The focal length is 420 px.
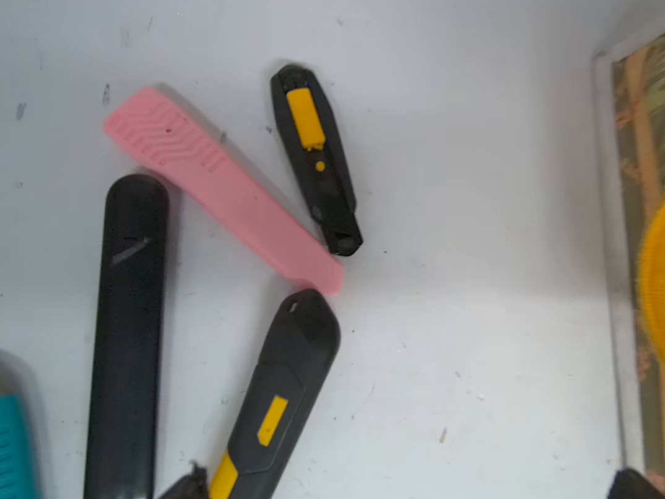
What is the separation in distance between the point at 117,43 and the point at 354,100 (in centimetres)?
13.5

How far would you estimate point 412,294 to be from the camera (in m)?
0.240

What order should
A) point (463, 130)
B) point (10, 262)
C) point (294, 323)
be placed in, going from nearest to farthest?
1. point (294, 323)
2. point (10, 262)
3. point (463, 130)

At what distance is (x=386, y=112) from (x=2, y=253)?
211 mm

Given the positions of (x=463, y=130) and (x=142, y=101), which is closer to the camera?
(x=142, y=101)

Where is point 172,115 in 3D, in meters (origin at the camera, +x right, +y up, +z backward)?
(-0.081, 0.066, -0.238)

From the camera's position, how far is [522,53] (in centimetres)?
28.2

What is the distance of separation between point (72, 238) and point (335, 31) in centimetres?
18.5

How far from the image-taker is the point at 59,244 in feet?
0.770

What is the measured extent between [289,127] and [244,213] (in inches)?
2.07

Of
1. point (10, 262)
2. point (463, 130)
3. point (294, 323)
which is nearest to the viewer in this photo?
point (294, 323)

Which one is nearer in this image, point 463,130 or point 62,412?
point 62,412

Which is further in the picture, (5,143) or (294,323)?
(5,143)

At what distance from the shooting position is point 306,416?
0.207 metres

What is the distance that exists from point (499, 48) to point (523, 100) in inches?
1.55

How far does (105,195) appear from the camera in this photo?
24.1cm

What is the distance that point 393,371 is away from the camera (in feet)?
0.755

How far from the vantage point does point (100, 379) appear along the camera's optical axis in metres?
0.209

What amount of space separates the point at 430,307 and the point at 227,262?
11.5 cm

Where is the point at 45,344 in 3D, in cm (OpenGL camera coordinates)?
(-13.2, -4.2, -22.4)

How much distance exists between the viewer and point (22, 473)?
20.1 centimetres

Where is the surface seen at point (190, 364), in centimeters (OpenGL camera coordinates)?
(-6.9, -5.4, -22.6)

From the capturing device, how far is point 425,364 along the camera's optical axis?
0.232 m
